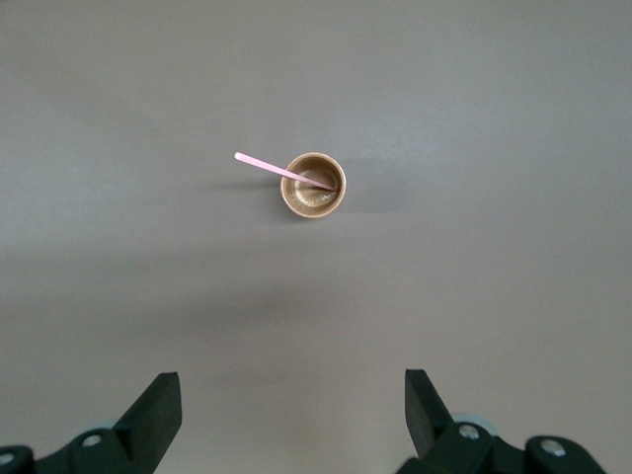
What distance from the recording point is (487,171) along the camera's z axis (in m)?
0.575

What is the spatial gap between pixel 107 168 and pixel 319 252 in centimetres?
36.0

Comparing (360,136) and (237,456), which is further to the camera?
(237,456)

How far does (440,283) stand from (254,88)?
1.366 feet

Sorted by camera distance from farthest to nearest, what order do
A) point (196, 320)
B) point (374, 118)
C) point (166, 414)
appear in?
point (196, 320), point (374, 118), point (166, 414)

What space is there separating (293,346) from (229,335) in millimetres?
108

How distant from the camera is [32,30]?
57.1 centimetres

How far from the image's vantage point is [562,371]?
61.8 centimetres

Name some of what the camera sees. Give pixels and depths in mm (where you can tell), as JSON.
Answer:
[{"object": "orange-brown cup", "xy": [312, 190], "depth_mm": 569}, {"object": "pink chopstick", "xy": [268, 167]}]

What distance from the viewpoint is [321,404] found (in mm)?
644

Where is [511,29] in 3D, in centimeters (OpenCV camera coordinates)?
(27.7, -30.1, 54.4)

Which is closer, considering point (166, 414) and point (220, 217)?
point (166, 414)

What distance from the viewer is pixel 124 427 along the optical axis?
0.376 ft

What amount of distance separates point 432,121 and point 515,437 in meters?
0.541

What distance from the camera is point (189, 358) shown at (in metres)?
0.641

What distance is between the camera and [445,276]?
602mm

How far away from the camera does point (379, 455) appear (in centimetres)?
65.4

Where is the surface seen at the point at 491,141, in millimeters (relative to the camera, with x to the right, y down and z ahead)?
(259, -145, 569)
